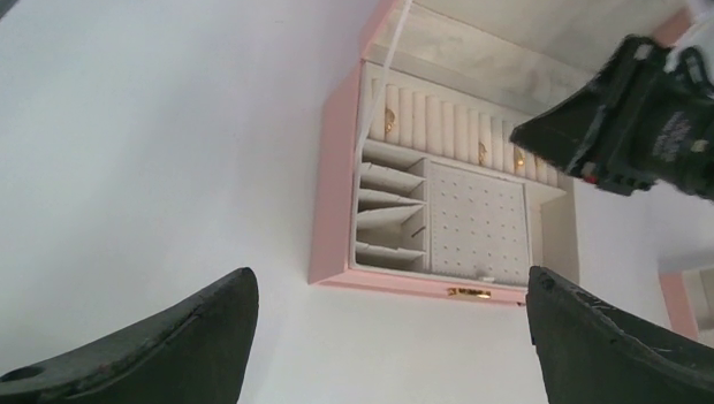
**Question:** Not the pixel distance, the real one: how far is point (404,394) from point (392,181)? No need to be exact. Reply in plain English.
**Answer:** My estimate is 19 centimetres.

**Question:** From the camera's viewpoint, is point (404,394) closer in than point (38,142)?
**Answer:** No.

**Question:** Tell me if point (392,181) is farther away than point (539,253).
**Answer:** No.

**Question:** Would you say point (57,205) or point (443,343) is farther from the camera? Reply in plain English.
**Answer:** The more distant is point (443,343).

**Question:** Let me know the depth of point (217,177). No need to be exact. Reply in plain English.
**Answer:** It's roughly 41 centimetres from the lens.

